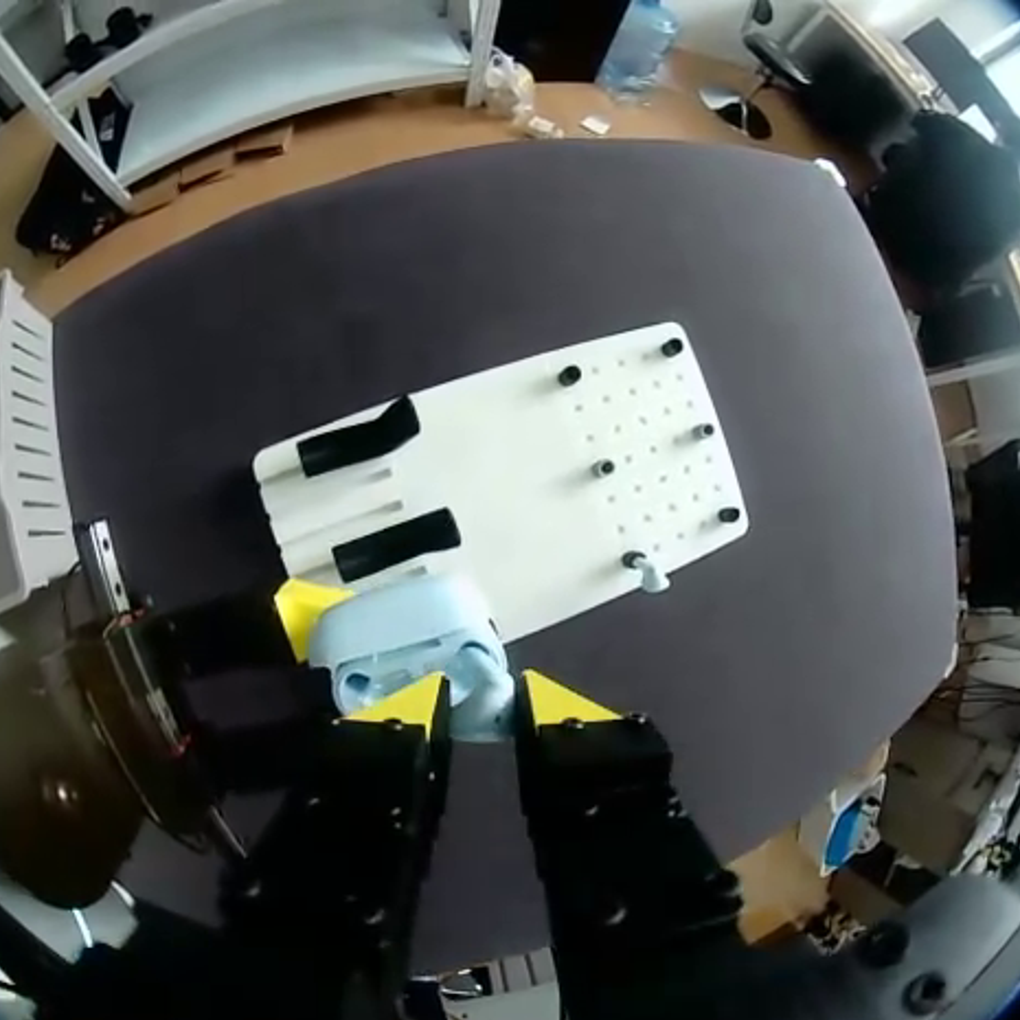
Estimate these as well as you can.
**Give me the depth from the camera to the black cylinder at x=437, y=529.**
234 mm.

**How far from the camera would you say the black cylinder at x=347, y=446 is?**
238 mm.

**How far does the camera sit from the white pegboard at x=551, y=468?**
278 mm.

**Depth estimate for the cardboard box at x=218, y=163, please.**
875 mm.

